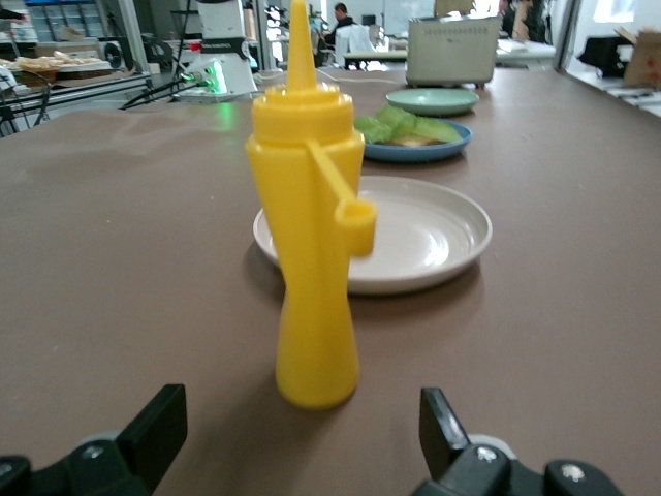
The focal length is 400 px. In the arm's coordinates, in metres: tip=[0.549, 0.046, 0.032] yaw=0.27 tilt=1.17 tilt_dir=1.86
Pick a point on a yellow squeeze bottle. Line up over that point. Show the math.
Yellow squeeze bottle: at (304, 147)
Where the gripper would land: (313, 450)
Error right in the image ≈ 0.006 m (measured parallel to the ground, though from here the point appears left of the landing spot)
Error up in the image ≈ 0.021 m
Image right, in the arm's axes = (cos(yaw), sin(yaw)) = (cos(0.27), sin(0.27)) = (0.964, 0.267)
Image up, in the arm's axes = (-sin(yaw), cos(yaw)) = (-0.267, 0.964)
Move = error right × image right + error up × image up = 0.006 × (0.964, 0.267) + 0.021 × (-0.267, 0.964) = (0.000, 0.022) m
Goal = tip + move = (0.549, 0.046) + (0.000, 0.022) = (0.549, 0.068) m
Length of the move = √(0.000² + 0.022²) = 0.022 m
Lined up before the move (within 0.02 m)? 0.022 ≥ 0.02, so no
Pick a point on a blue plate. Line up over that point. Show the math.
Blue plate: at (375, 152)
Where the gripper would land: (313, 450)
Error right in the image ≈ 0.074 m
Error up in the image ≈ 0.425 m
Image right, in the arm's axes = (cos(yaw), sin(yaw)) = (cos(0.27), sin(0.27)) = (0.964, 0.267)
Image up, in the arm's axes = (-sin(yaw), cos(yaw)) = (-0.267, 0.964)
Move = error right × image right + error up × image up = 0.074 × (0.964, 0.267) + 0.425 × (-0.267, 0.964) = (-0.042, 0.429) m
Goal = tip + move = (0.549, 0.046) + (-0.042, 0.429) = (0.507, 0.475) m
Length of the move = √((-0.042)² + 0.429²) = 0.431 m
Lined up before the move (within 0.02 m)? 0.431 ≥ 0.02, so no
